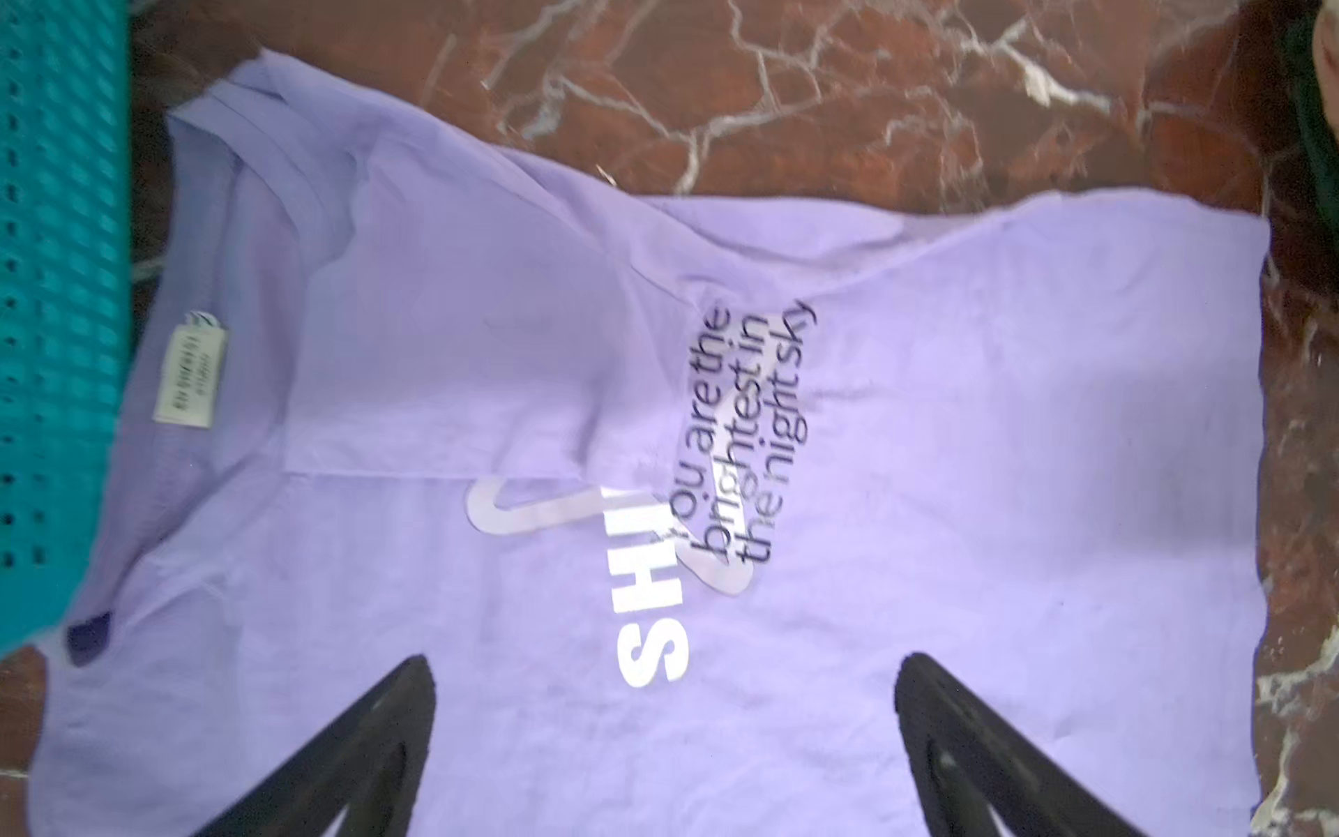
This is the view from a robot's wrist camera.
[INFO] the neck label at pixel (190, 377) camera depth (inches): 7.9
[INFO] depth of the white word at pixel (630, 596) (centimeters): 22.1
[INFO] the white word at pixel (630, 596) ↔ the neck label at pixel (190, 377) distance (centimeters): 21.0
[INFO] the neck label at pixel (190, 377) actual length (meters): 0.046
